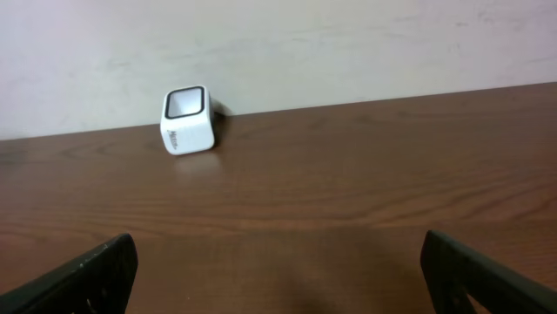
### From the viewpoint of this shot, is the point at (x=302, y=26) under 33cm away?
no

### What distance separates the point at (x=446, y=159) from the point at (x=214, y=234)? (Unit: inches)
12.5

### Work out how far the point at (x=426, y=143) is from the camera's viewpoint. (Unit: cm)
41.8

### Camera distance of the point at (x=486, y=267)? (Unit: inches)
2.7

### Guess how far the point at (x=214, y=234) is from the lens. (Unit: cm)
32.9

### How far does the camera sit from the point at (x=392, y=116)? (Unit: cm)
50.5

